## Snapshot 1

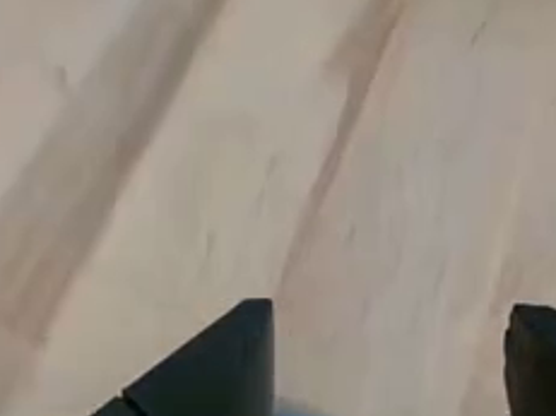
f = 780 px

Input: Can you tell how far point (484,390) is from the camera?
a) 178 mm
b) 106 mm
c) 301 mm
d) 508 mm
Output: a) 178 mm
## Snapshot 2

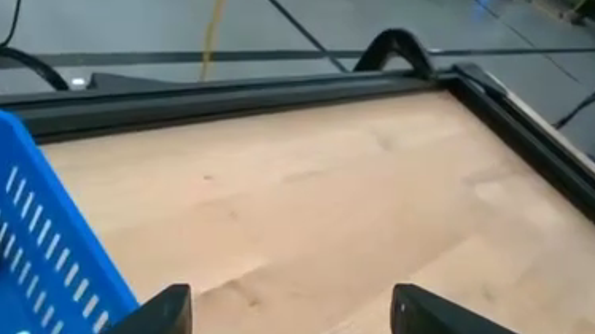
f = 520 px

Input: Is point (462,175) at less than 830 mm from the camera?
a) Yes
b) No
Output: a) Yes
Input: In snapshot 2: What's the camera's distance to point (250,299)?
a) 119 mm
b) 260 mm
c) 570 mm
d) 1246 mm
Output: b) 260 mm
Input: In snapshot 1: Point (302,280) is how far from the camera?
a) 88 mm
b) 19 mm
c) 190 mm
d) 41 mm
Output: c) 190 mm
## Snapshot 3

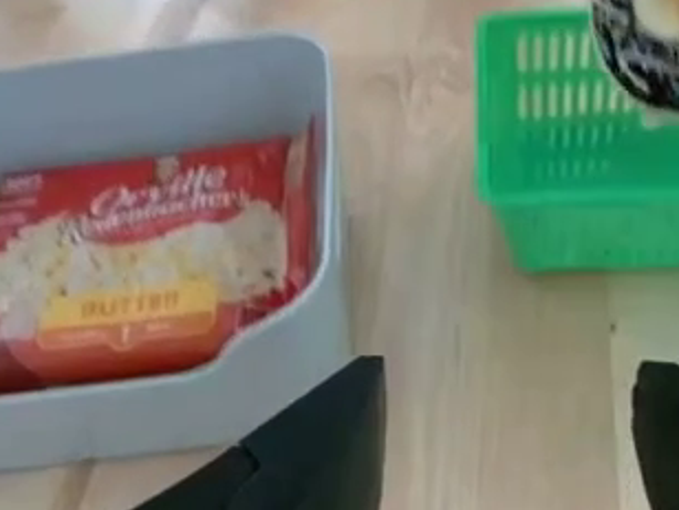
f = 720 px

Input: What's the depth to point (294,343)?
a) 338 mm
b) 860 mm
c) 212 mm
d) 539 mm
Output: c) 212 mm
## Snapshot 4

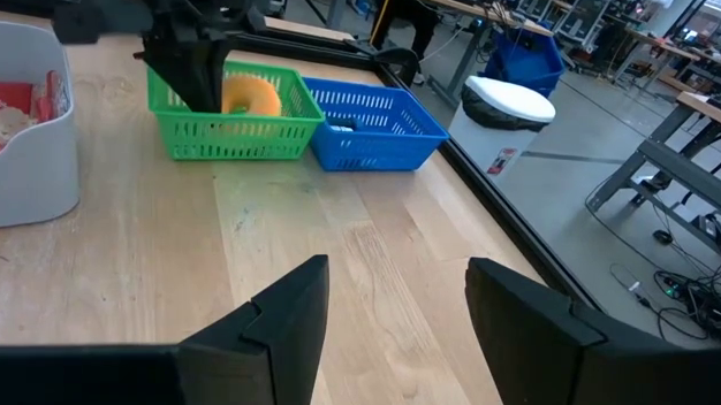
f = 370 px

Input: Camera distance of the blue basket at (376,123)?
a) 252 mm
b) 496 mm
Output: b) 496 mm
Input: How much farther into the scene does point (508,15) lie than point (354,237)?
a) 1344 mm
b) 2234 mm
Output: b) 2234 mm
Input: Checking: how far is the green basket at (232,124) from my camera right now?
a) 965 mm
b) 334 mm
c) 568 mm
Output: b) 334 mm
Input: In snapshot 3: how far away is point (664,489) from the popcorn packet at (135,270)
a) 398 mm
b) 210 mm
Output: b) 210 mm
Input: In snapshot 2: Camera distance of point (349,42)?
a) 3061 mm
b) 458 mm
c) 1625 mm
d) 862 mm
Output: a) 3061 mm
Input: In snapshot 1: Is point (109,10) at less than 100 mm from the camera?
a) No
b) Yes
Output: a) No
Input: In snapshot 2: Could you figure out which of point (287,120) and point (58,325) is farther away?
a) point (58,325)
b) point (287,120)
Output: b) point (287,120)
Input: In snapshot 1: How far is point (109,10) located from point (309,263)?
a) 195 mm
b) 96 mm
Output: b) 96 mm
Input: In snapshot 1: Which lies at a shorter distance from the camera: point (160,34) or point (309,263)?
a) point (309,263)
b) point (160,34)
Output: a) point (309,263)
